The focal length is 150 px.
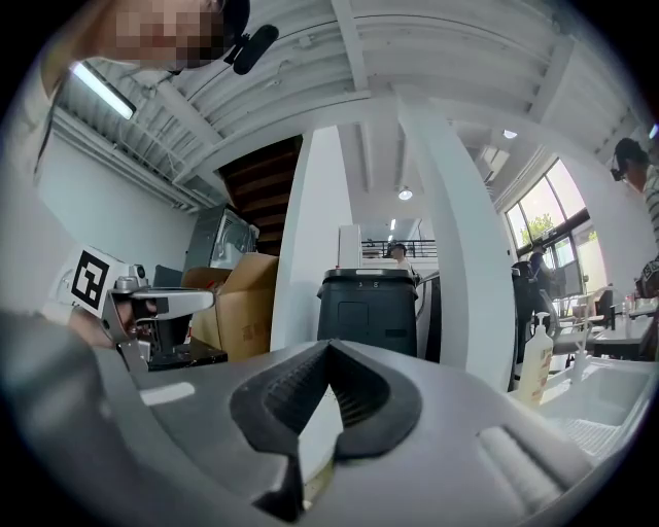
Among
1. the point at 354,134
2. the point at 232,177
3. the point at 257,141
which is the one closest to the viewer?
the point at 257,141

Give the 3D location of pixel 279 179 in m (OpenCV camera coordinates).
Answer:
(-0.622, -1.059, 1.801)

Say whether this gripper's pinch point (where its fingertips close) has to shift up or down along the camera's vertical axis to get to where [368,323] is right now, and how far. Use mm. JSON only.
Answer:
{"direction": "down", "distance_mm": 263}

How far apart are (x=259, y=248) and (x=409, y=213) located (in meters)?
6.019

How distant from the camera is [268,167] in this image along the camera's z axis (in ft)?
5.628

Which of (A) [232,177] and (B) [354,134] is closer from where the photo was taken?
(A) [232,177]

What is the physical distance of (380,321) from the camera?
2.445ft

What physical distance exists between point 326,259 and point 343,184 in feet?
5.740

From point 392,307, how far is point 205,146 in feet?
8.354

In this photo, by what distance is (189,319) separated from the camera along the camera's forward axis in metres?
0.167

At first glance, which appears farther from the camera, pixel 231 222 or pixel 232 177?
pixel 232 177

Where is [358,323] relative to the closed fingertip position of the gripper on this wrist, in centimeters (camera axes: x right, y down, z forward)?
(16.5, 26.5, 65.6)

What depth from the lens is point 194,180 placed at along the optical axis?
1797mm

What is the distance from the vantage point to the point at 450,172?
20.41 inches

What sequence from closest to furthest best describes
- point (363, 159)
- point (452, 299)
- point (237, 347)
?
1. point (452, 299)
2. point (237, 347)
3. point (363, 159)

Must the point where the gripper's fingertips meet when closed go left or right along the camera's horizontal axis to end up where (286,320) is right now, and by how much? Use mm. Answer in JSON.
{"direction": "left", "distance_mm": 221}

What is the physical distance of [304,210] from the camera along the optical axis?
1.041m

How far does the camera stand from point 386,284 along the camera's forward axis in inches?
31.25

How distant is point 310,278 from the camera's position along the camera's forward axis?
1.128 metres

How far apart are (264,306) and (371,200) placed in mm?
6553

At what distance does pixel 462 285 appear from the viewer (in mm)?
436

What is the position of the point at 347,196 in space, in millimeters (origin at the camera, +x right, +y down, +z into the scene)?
(391, -1347, 2998)

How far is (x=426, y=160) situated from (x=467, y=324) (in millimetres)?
786

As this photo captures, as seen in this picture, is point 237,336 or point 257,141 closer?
point 237,336

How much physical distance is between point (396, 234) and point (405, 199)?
1.661m

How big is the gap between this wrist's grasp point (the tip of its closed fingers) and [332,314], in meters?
0.763

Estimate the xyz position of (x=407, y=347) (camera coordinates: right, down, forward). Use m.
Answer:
(0.409, 0.442, 0.694)
